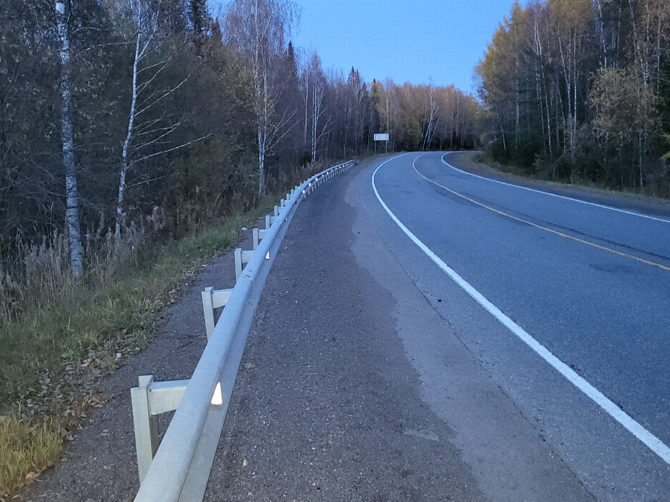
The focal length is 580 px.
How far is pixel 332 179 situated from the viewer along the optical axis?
112 feet

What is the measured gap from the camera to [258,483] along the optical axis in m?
3.19

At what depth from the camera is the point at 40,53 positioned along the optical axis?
10.6m

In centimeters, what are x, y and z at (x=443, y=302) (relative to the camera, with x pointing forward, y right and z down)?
(713, 133, 63)

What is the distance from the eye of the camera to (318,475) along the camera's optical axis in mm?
3305

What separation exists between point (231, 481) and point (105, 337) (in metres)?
3.19

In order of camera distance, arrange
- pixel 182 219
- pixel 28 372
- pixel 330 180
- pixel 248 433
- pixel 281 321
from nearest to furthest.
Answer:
pixel 248 433, pixel 28 372, pixel 281 321, pixel 182 219, pixel 330 180

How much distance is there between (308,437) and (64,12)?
35.8 feet

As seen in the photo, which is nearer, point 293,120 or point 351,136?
point 293,120

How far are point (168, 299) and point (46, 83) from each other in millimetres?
6073

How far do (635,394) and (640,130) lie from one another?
2491 centimetres

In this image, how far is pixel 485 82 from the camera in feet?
185

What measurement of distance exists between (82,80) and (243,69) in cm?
1492

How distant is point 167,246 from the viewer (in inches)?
522

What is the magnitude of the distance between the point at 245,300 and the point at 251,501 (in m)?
2.12

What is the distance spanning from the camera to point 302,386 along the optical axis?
4511mm

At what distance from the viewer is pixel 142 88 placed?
52.4 ft

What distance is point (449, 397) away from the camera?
4440 millimetres

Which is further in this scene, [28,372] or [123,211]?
[123,211]

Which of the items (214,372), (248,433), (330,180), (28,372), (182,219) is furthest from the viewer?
(330,180)

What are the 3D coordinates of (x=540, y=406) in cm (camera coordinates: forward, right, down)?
(428, 150, 114)

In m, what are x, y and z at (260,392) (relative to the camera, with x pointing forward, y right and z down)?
(4.39, -0.56, 1.08)

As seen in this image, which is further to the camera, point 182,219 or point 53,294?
point 182,219
